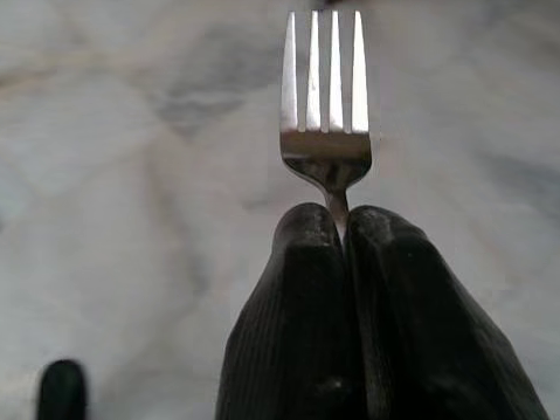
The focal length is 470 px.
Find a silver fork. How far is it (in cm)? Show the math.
Location: (331, 156)
Opposite edges: (280, 128), (368, 123)
Span in the image = √((368 - 280)² + (128 - 123)²) = 88 px
Real span ≈ 2.2 cm
Depth = focal length × real span / span in the image = 470 × 2.2 / 88 = 11.8 cm
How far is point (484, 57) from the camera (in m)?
0.81
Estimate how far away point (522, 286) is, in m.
0.71
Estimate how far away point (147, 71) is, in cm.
80.9
